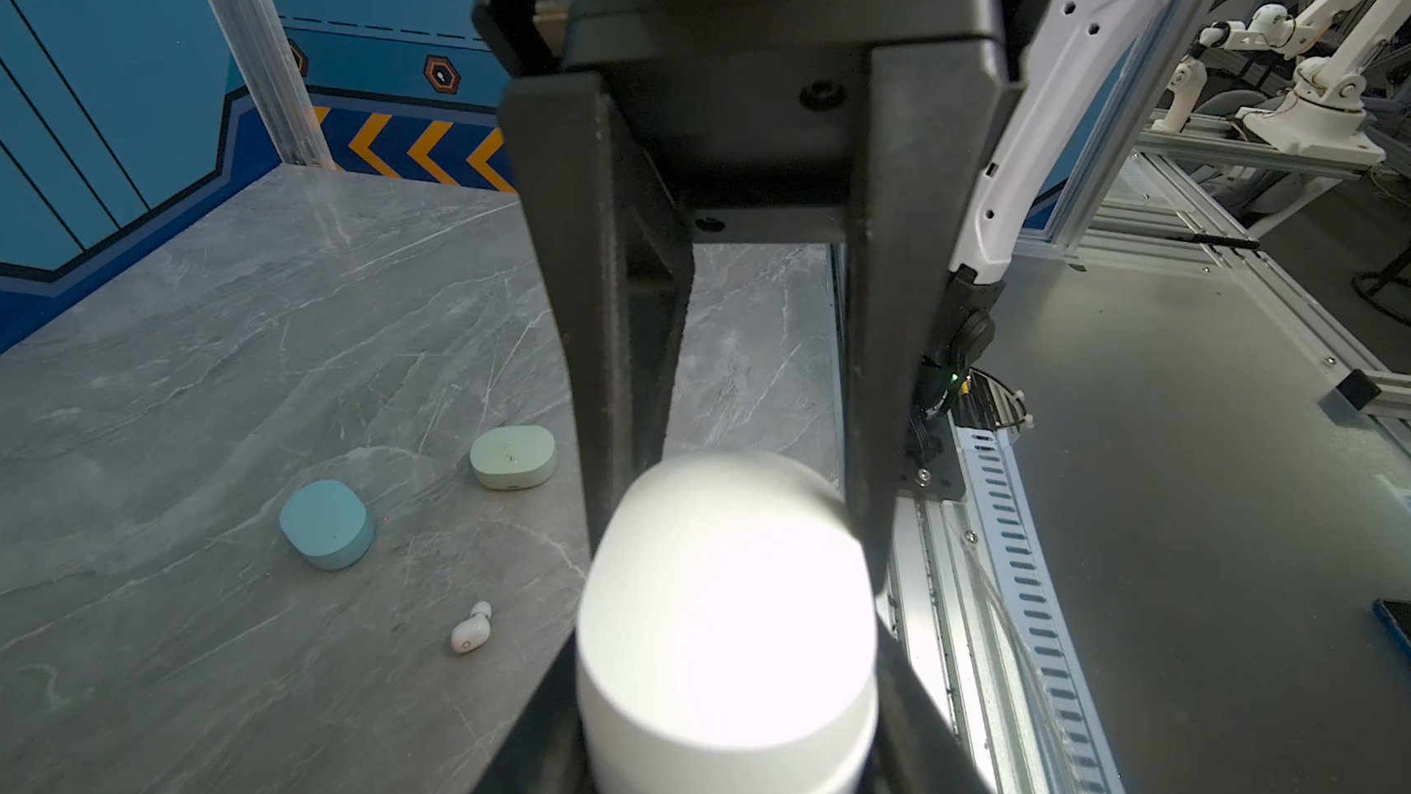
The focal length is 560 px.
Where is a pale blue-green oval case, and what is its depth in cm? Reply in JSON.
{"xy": [325, 518], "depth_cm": 36.2}
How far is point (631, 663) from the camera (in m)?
0.07
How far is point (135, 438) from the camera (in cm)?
41.8
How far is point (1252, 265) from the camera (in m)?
0.73
